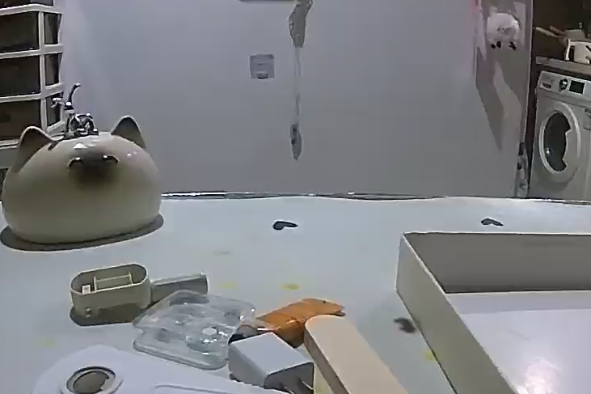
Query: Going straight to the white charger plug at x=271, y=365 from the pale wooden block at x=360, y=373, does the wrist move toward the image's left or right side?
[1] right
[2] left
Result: [2]
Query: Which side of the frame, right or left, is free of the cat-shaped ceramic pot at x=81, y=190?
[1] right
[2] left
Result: [1]
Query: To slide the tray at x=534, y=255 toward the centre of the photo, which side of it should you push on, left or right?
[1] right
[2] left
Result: [1]
